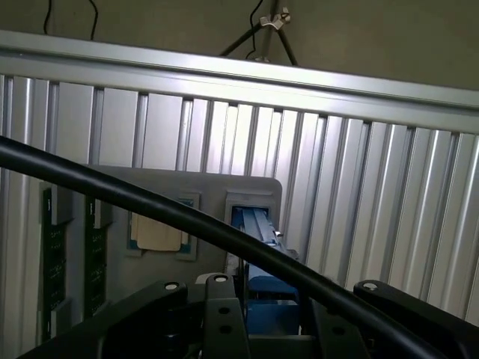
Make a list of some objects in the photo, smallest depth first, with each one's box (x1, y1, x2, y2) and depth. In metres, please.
1. blue metal part: [231, 207, 299, 335]; 0.106 m
2. green circuit board: [84, 197, 107, 319]; 0.245 m
3. beige square plate: [132, 214, 188, 251]; 0.247 m
4. black tripod: [220, 7, 298, 66]; 0.701 m

